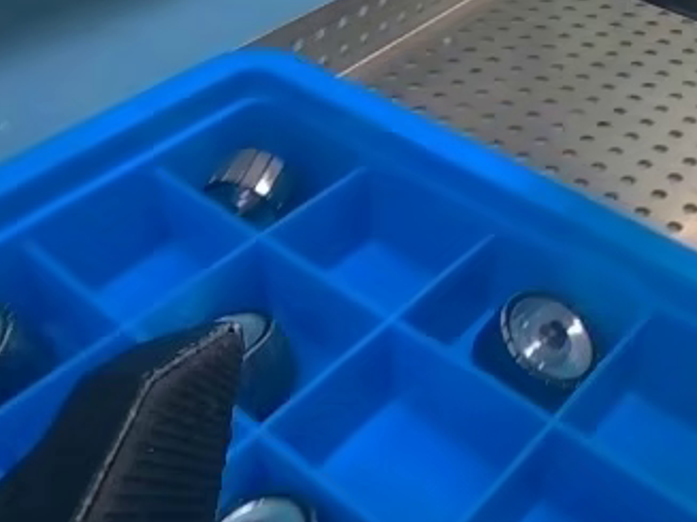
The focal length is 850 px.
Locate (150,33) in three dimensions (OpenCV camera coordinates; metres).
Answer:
(-0.105, -0.124, 0.462)

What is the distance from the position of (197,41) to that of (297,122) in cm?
17.2

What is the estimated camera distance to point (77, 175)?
0.924ft

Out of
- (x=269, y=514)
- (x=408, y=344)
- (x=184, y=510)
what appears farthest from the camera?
(x=408, y=344)

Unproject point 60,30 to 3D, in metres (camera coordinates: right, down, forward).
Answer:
(-0.154, -0.125, 0.465)

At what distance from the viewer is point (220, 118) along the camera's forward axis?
12.10 inches

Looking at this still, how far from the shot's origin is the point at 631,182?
1.156 feet

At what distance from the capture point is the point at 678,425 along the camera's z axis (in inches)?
9.54

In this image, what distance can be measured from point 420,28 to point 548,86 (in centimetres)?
8.6

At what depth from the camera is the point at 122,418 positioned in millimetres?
76

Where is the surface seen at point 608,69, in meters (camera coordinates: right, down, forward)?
(0.134, -0.099, 0.418)

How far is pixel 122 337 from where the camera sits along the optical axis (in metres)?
0.243

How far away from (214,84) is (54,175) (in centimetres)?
6.6

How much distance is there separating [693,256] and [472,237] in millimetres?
72

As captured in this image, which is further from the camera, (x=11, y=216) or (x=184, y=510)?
(x=11, y=216)

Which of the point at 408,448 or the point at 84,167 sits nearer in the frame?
the point at 408,448

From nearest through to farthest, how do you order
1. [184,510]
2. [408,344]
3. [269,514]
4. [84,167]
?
[184,510], [269,514], [408,344], [84,167]

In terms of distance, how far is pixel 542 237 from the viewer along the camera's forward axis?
0.827 feet

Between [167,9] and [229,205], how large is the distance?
0.226m

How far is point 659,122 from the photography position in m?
0.382

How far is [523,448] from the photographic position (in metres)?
0.223

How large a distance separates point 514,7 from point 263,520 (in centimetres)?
35.9
